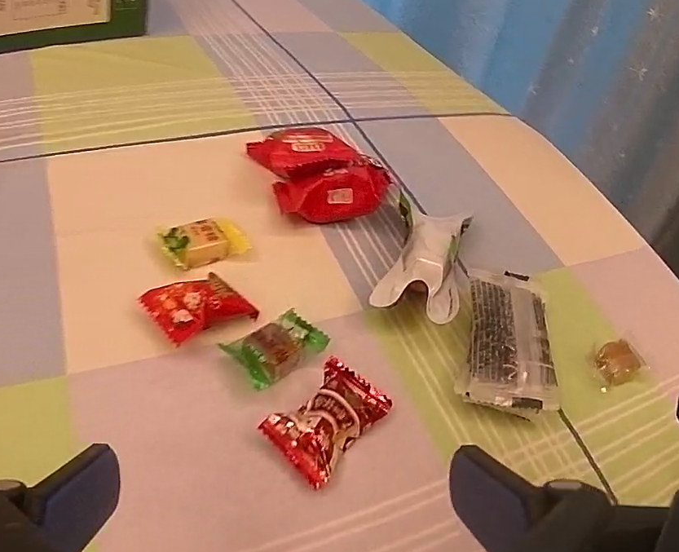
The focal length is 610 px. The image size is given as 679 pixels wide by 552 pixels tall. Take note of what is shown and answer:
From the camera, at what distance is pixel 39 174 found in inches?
13.17

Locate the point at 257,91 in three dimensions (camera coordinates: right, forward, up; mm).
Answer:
(-61, 450, 142)

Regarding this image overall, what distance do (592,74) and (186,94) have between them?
837 millimetres

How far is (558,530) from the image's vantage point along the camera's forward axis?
0.08 meters

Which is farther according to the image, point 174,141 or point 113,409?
point 174,141

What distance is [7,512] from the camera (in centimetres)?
7.7

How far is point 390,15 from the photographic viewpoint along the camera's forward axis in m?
0.90

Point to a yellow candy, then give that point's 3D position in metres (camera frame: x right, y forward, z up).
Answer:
(204, 243), at (-0.068, 0.303, 0.017)

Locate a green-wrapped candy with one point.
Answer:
(274, 351)

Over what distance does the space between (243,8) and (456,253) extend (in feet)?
1.35

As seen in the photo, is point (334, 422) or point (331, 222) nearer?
point (334, 422)

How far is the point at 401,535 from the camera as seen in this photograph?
222mm

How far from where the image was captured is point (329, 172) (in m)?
0.35

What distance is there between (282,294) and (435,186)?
0.16m

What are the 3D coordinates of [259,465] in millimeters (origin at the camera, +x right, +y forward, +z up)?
(-31, 233, -76)

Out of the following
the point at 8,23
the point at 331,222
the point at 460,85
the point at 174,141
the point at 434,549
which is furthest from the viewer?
the point at 460,85

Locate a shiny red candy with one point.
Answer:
[327, 433]

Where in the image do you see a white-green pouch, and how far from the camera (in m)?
[426, 271], 0.301 m

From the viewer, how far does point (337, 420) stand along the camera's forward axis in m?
0.24

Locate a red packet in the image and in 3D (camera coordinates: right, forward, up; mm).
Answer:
(195, 307), at (-64, 264, -14)

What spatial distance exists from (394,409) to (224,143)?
0.712 feet

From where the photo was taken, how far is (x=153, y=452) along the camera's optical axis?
226 mm
